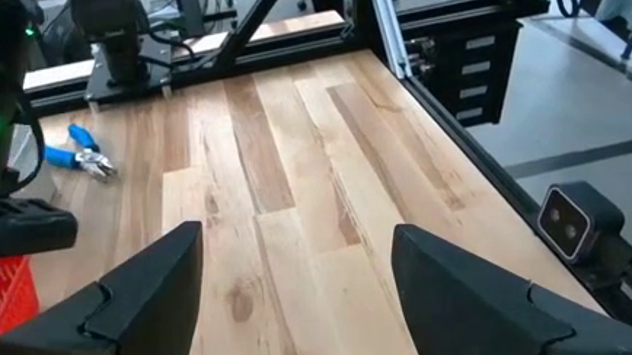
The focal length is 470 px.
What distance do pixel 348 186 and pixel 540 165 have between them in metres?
1.673

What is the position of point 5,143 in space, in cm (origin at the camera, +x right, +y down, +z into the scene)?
(-19.2, -2.1, 26.8)

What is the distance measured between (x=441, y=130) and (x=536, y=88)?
210.9 centimetres

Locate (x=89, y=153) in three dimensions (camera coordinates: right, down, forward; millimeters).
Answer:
(-272, -29, 536)

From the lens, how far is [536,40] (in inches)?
112.24

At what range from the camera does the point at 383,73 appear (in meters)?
0.675

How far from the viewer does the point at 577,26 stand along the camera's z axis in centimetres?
296.2

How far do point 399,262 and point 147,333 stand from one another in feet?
0.193

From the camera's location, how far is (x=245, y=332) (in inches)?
14.19

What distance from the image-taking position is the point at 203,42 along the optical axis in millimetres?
751

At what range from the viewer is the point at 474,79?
2.680 ft

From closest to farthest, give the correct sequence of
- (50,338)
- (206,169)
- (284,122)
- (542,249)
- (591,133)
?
(50,338) < (542,249) < (206,169) < (284,122) < (591,133)

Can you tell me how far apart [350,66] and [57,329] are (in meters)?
0.678

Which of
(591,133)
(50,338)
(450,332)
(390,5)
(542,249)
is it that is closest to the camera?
(50,338)

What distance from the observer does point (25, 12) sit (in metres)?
0.267

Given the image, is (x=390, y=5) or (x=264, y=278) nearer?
(x=264, y=278)

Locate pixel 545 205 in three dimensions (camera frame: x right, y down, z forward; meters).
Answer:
(0.182, 0.023, 0.401)

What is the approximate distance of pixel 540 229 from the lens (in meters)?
0.410

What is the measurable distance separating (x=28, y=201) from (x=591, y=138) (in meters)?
2.221

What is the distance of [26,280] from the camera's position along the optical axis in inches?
13.94

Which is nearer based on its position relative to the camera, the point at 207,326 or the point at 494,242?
the point at 207,326

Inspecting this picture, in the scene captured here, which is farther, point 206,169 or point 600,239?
point 206,169

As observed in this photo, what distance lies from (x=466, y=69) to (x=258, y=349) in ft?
2.030
